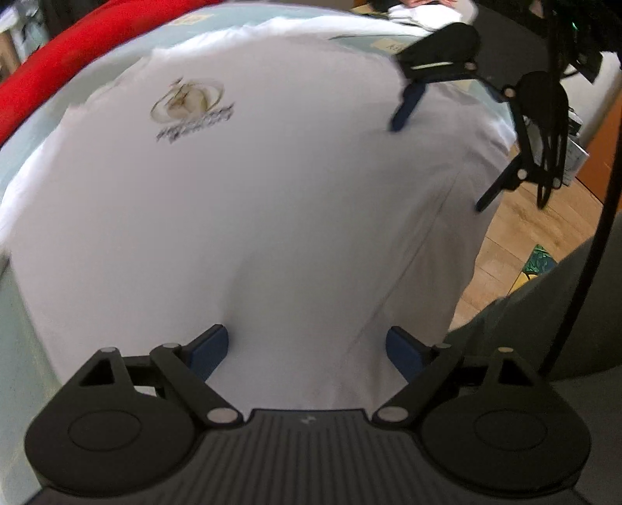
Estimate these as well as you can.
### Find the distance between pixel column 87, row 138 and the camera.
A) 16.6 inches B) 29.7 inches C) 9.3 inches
C

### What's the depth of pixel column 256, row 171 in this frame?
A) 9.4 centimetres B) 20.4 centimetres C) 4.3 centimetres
B

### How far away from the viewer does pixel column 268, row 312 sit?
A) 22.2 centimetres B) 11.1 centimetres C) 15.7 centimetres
C

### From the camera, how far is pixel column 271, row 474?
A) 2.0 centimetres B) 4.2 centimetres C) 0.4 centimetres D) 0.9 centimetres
B

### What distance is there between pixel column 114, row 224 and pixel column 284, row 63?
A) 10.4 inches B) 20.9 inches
A

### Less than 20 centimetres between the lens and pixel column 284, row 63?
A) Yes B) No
B

